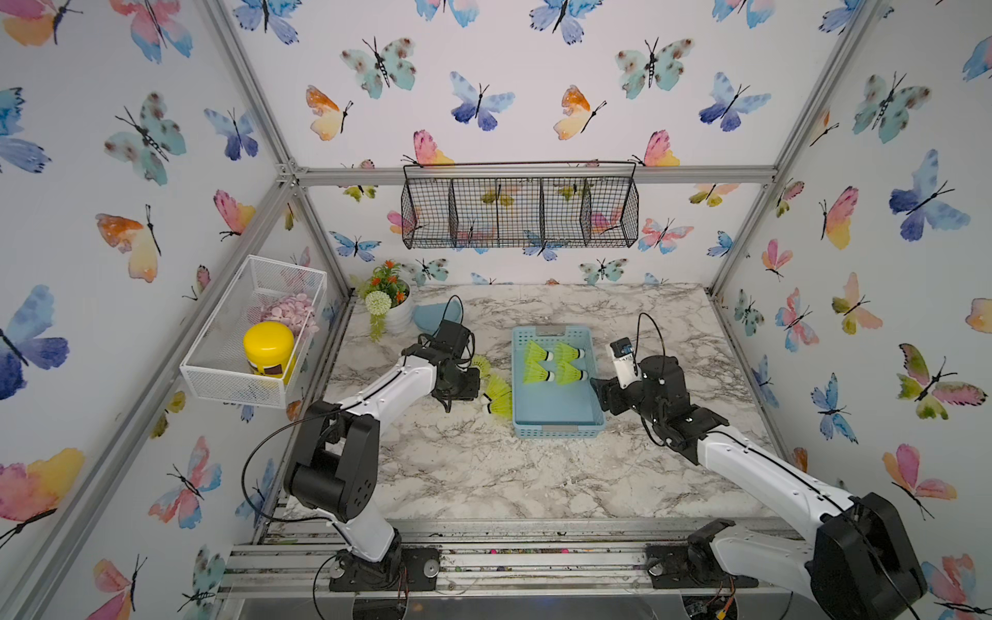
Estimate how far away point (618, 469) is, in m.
0.884
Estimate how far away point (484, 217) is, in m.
1.020
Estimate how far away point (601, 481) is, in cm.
86.4
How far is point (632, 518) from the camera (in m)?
0.821
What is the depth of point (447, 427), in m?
0.945
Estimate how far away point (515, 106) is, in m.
0.857
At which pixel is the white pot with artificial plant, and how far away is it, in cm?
(387, 295), 102.5 cm
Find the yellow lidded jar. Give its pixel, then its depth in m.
(269, 345), 0.642 m
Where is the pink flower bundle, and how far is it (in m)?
(296, 310), 0.704 m
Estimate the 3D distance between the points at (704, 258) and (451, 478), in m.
0.952
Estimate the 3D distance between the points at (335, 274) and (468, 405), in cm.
59.4
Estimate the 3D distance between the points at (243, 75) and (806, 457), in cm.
145.8
